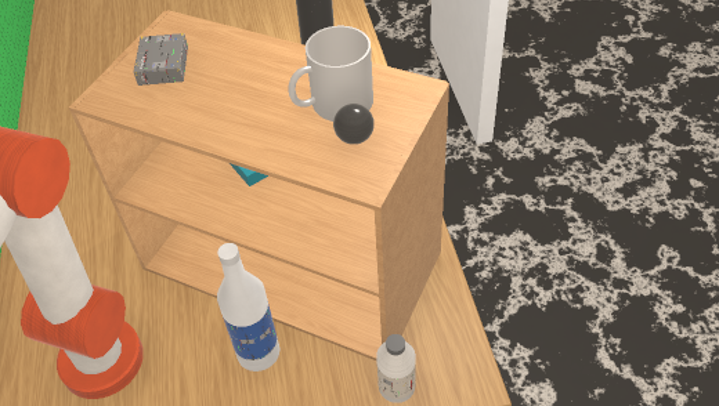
Is the surface at (205, 165) nearer the camera than the ball seen at (353, 123) is? Reply YES or NO.
Answer: NO.
Is the surface at (324, 293) nearer the camera than the bottle seen at (246, 312) is? Reply YES or NO.
Answer: NO.
Is the mug seen at (336, 80) nearer the camera than the surface at (245, 332) is? Reply YES or NO.
Answer: YES.
